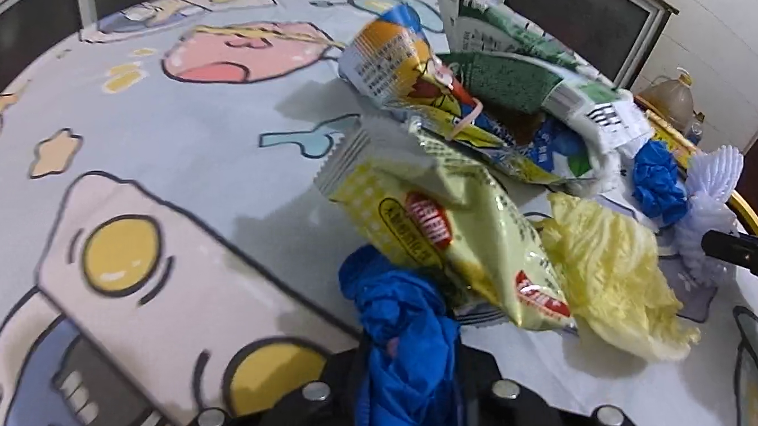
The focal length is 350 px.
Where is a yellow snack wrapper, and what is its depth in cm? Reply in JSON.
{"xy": [431, 206], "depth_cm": 10.2}
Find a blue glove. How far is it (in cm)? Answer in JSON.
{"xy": [409, 394], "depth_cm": 8.6}
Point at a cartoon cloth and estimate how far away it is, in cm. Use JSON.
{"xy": [149, 257], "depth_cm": 12.5}
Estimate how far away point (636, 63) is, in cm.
100.2
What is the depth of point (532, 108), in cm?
18.1
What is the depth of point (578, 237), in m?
0.154
